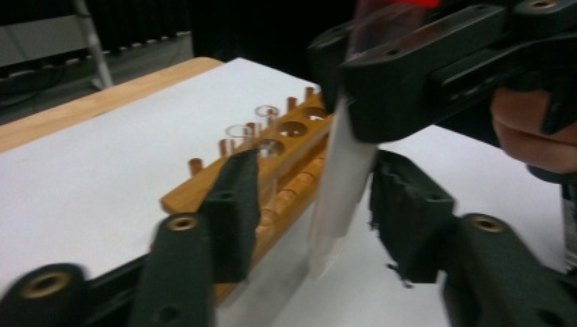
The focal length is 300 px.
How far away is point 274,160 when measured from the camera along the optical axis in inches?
7.64

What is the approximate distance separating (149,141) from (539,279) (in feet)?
1.163

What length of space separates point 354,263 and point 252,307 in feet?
0.283

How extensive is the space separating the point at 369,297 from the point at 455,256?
16.9 cm

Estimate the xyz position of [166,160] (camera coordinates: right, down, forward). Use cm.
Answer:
(-13.0, -0.4, 31.4)

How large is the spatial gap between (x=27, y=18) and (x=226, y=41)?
1.072m

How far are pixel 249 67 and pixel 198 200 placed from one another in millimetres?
402

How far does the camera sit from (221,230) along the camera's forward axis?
7.7 cm

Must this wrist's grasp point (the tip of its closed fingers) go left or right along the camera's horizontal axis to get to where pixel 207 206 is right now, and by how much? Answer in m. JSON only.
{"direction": "left", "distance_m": 0.030}

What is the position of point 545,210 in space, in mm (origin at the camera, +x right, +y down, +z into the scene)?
(259, 47, 296)

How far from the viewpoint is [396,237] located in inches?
3.08

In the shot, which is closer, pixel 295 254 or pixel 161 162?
pixel 295 254

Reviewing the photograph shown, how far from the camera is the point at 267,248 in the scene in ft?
0.767

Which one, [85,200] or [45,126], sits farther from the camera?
[45,126]

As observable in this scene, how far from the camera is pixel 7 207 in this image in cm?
25.2

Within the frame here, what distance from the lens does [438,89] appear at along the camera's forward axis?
7.1cm

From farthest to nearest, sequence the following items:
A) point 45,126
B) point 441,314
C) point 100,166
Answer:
point 45,126 → point 100,166 → point 441,314

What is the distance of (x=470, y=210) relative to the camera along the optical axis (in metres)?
0.288

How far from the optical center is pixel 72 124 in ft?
1.259

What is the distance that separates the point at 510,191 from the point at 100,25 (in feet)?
7.594

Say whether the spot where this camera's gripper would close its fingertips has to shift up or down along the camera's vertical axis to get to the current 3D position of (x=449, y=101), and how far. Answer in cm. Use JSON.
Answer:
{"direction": "up", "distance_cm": 2.4}

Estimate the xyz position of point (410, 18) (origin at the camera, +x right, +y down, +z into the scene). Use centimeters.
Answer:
(2.9, -3.5, 7.0)

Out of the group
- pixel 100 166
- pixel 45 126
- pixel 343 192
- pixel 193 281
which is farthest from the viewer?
pixel 45 126

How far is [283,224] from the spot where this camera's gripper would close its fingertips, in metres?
0.139

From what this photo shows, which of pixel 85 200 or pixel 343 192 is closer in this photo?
pixel 343 192

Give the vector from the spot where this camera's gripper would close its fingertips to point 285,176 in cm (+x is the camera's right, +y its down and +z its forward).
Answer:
(-1.3, 0.4, 16.8)

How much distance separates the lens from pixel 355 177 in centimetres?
9.3
